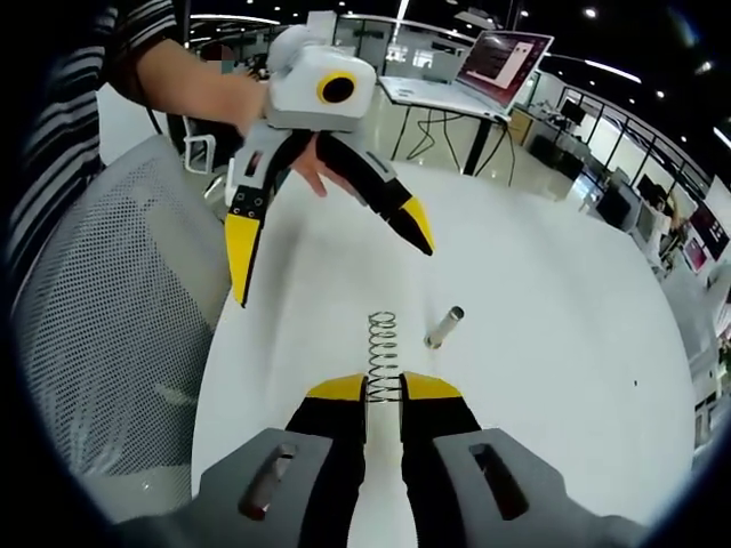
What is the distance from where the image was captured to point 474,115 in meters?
0.387

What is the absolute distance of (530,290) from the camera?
278mm

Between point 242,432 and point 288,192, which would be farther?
point 288,192

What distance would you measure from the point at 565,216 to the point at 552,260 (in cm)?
25.7

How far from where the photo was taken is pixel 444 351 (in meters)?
0.211

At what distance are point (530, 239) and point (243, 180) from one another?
0.421m

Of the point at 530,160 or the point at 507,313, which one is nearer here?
the point at 507,313

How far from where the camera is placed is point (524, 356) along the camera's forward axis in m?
0.213

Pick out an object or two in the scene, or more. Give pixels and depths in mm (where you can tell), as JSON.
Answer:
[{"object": "small silver coiled-wire spring", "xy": [382, 341]}, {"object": "short grey metal pin", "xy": [442, 327], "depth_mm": 189}]

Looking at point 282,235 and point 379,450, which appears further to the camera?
point 282,235

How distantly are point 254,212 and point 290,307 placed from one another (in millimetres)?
118

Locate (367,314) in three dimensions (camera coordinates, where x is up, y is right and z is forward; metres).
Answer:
(-0.043, -0.008, 0.227)

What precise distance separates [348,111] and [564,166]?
5.204 meters

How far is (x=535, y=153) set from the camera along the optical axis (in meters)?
3.527

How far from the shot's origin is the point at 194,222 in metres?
0.186

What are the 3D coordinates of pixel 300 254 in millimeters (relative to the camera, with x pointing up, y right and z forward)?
(17, -85, 264)

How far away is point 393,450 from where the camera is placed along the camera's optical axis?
0.484 ft

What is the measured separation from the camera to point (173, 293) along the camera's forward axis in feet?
0.522
